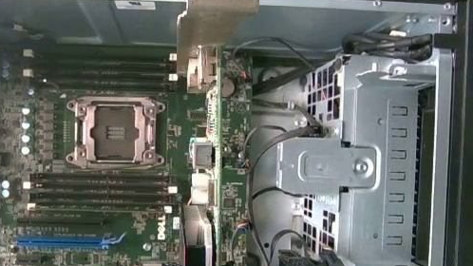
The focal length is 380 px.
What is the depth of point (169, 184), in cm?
39.4
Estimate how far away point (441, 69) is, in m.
0.256
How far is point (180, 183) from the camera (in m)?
0.397
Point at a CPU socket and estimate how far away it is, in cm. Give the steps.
Location: (115, 128)
Opposite edges: (75, 132), (155, 133)
Size in the image = √((155 − 75)² + (133 − 132)²) = 80 px
Actual size ≈ 8.3 cm
Distance = focal length × actual size ÷ size in the image = 380 × 8.3 ÷ 80 = 39.4 cm
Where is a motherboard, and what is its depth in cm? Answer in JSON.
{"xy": [99, 148], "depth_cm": 39.2}
